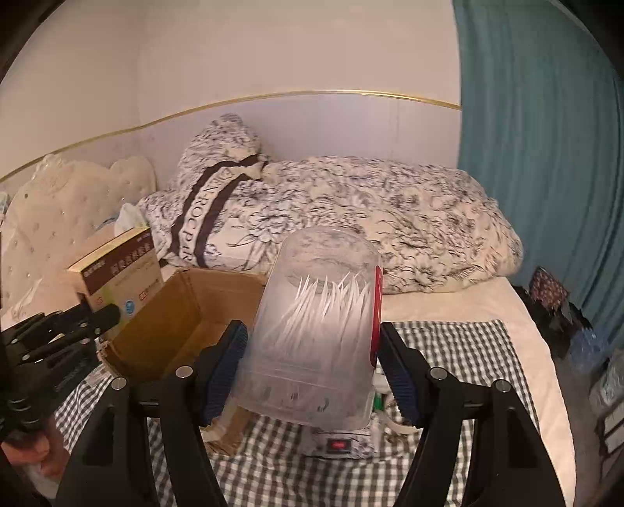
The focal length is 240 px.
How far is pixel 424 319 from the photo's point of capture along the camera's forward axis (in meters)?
0.506

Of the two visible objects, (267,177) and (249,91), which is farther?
(249,91)

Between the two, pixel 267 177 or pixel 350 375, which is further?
pixel 267 177

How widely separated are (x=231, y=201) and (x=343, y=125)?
0.779 meters

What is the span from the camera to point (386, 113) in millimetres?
973

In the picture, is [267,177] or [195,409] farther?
[267,177]

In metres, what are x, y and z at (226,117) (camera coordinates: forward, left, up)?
(0.909, 0.391, 0.660)

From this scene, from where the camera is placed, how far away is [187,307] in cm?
47.2

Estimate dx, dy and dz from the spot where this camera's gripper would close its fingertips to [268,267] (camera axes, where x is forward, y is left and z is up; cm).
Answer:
(44.3, 10.3, 2.3)

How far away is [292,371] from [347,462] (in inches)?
11.81

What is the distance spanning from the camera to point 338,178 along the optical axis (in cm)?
72.1

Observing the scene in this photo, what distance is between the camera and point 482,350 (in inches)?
15.34

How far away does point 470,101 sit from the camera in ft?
2.685

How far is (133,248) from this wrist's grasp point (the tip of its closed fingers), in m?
0.192

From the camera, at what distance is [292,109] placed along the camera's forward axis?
41.76 inches

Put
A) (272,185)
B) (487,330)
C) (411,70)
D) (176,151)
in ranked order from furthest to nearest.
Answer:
(176,151), (411,70), (272,185), (487,330)

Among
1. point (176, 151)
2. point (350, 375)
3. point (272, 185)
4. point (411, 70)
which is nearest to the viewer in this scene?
point (350, 375)

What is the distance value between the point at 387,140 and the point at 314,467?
1.250m

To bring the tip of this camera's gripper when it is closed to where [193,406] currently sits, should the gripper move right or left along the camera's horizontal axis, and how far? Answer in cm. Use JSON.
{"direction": "left", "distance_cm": 3.8}

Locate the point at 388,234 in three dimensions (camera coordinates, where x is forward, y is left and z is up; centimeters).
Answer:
(58.8, -19.6, 6.9)

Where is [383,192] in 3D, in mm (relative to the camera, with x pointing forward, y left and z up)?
(719, -227, 222)

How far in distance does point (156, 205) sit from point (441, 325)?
33.98 inches

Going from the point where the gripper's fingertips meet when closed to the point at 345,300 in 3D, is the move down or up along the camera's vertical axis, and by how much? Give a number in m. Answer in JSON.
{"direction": "up", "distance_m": 0.019}

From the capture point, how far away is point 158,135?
1274 mm

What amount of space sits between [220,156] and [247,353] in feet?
2.703

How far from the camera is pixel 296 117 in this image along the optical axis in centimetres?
108.0

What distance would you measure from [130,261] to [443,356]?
1.715ft
